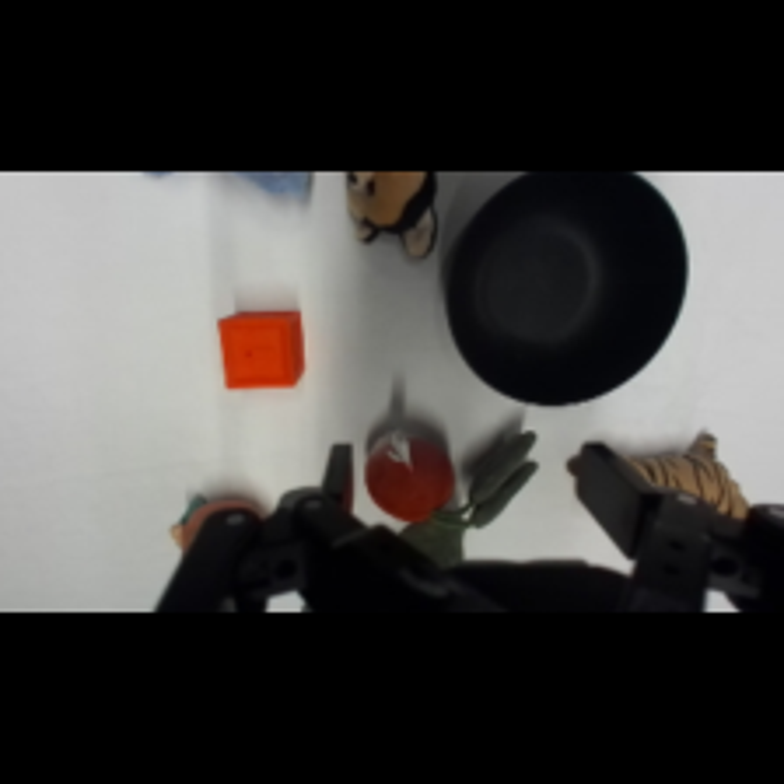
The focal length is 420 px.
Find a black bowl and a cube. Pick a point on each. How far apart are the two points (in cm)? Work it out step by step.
Black bowl: at (565, 288), depth ≈ 36.7 cm
Cube: at (260, 348), depth ≈ 33.1 cm
Offset across the image ≈ 25.9 cm
Depth offset = 36.7 − 33.1 = 3.6 cm
Distance = √(offset across the image² + depth offset²) = √(25.9² + 3.6²) = 26.1 cm
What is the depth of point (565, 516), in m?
0.437
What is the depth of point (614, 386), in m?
0.338
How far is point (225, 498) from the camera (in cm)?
42.7
